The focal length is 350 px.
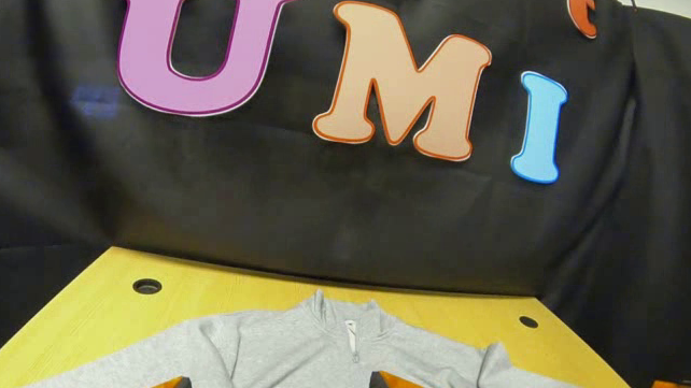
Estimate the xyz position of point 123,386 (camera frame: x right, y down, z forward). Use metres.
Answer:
(-0.241, 0.241, 0.266)

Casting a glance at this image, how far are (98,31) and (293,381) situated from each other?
27.86 inches

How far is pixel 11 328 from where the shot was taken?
404 mm

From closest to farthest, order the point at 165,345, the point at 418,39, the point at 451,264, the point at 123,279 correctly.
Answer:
the point at 165,345, the point at 123,279, the point at 418,39, the point at 451,264

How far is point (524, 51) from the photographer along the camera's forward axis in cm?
59.4

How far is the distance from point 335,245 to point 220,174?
0.838ft

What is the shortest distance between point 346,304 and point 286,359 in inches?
7.18

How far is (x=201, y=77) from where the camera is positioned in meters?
0.498

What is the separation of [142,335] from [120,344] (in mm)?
37

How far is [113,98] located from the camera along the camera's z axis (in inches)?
18.74

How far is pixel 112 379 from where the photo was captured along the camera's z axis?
10.54 inches

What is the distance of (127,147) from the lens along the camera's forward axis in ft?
1.672

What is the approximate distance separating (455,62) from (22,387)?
0.848 m

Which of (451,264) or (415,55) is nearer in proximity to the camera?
(415,55)

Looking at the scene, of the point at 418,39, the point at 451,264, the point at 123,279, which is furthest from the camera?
the point at 451,264

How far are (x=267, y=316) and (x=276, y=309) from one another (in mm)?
31

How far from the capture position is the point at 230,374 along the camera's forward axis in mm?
341

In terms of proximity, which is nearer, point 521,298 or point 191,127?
point 191,127

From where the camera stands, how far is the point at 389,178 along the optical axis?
61.1cm

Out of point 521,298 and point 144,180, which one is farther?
point 521,298

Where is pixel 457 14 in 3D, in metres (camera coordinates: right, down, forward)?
(0.229, -0.392, 0.553)

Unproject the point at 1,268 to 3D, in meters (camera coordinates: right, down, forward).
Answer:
(-0.650, 0.139, 0.395)

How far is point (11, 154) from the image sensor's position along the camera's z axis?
1.315 feet
